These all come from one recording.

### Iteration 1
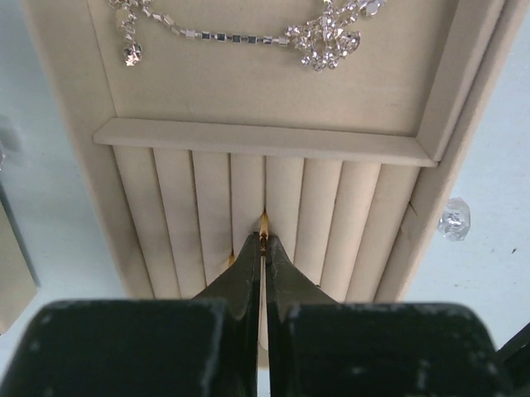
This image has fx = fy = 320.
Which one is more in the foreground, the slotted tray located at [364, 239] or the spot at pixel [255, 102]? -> the spot at pixel [255, 102]
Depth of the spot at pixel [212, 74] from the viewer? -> 4.6 inches
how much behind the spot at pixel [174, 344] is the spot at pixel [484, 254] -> 5.3 inches
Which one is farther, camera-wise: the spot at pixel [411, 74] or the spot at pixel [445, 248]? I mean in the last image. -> the spot at pixel [445, 248]
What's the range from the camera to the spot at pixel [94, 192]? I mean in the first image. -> 4.8 inches

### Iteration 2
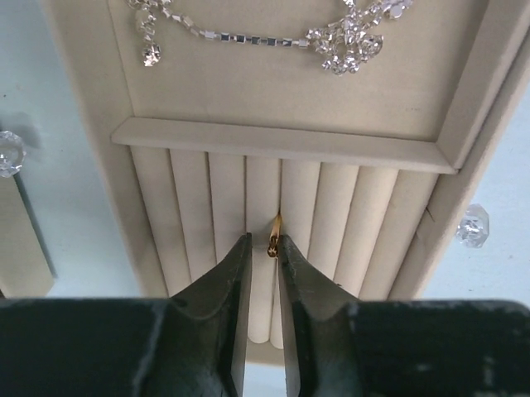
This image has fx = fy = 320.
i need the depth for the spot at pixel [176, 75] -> 4.7 inches
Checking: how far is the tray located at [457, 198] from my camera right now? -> 4.5 inches

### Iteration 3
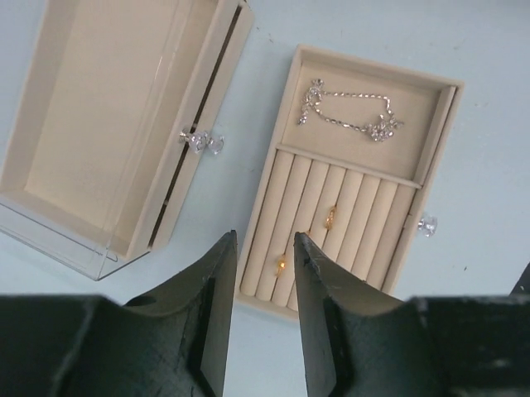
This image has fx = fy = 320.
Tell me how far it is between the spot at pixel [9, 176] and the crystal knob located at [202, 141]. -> 6.8 inches
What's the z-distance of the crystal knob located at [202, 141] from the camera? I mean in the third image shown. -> 10.1 inches
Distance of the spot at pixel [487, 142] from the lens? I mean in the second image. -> 3.9 inches
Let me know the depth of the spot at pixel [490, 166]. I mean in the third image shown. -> 10.7 inches
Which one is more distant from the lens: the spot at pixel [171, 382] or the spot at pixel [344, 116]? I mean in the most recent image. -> the spot at pixel [344, 116]
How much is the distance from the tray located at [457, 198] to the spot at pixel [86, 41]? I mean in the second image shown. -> 5.3 inches
